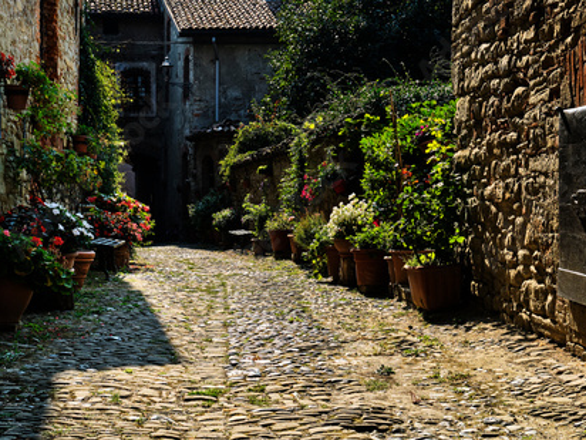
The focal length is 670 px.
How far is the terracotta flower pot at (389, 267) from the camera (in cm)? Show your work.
Opposite edges: (387, 255), (394, 283)
True size ≈ 33.9 cm
Size in pixels = sqrt((394 - 387)^2 + (283 - 255)^2) = 29 px
Depth = focal length * true size / size in pixels = 670 * 33.9 / 29 = 783.2 cm
